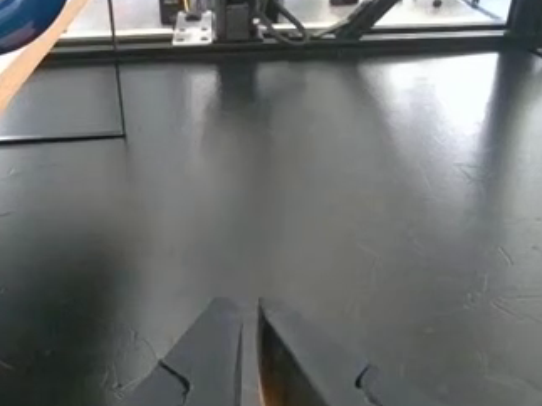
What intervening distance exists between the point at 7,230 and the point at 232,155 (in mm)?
192

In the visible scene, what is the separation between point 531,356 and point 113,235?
9.79 inches

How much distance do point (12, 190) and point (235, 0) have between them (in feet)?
1.34

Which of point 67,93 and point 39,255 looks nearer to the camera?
point 39,255

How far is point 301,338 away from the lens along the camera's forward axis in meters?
0.08

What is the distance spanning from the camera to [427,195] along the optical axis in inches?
16.10

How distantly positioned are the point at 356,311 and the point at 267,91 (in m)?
0.35

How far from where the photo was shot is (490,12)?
2.689 ft

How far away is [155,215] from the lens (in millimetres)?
377

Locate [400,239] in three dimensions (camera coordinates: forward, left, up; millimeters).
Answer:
(360, -81, -23)

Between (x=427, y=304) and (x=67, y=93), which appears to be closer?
(x=427, y=304)

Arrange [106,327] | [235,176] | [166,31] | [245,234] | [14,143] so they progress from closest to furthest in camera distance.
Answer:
1. [106,327]
2. [245,234]
3. [235,176]
4. [14,143]
5. [166,31]

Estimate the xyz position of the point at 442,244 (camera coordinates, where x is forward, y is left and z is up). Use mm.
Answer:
(356, -105, -26)

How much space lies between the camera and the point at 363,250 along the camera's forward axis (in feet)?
1.14

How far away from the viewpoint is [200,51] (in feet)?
2.33

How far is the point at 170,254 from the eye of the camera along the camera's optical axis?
33.7 cm

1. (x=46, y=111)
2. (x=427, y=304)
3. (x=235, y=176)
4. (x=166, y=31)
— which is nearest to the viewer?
(x=427, y=304)

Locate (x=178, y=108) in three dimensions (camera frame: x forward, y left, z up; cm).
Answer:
(55.3, 9.6, 9.7)

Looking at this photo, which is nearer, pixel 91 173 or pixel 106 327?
pixel 106 327

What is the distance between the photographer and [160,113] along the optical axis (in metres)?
0.54

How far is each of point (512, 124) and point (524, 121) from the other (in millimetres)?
16

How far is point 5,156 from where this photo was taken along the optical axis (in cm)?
45.2

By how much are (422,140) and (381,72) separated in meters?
0.19
